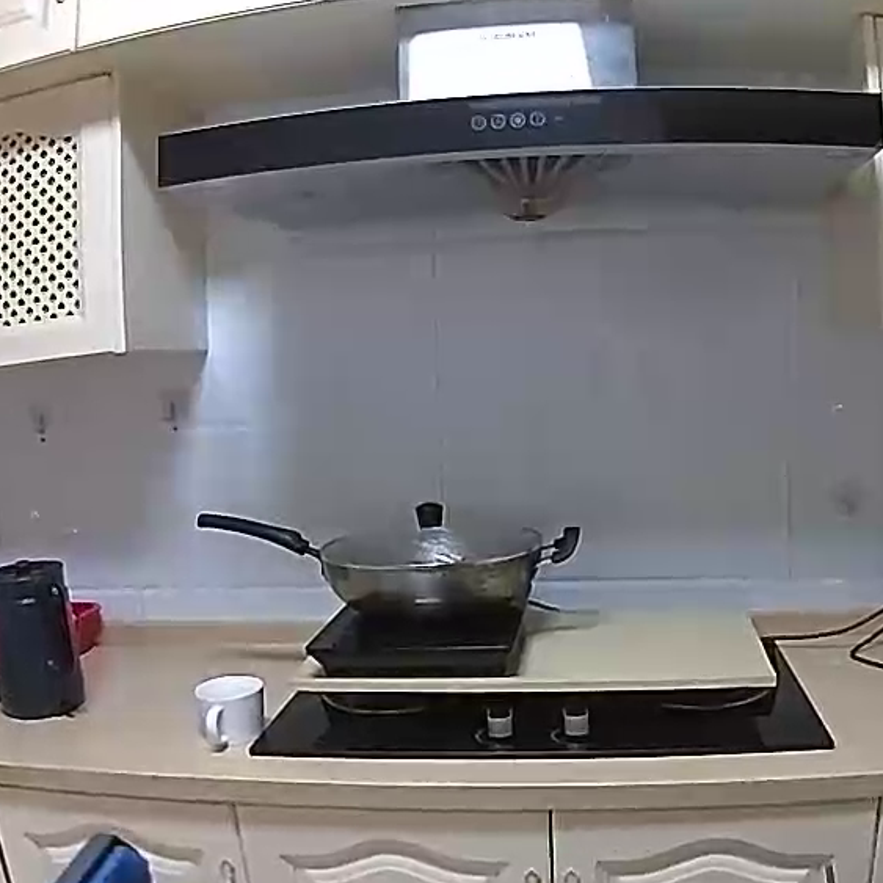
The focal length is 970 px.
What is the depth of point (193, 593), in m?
1.73
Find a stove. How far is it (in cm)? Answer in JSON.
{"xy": [422, 720], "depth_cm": 131.5}
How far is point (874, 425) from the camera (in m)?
1.56
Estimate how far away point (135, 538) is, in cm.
170.8
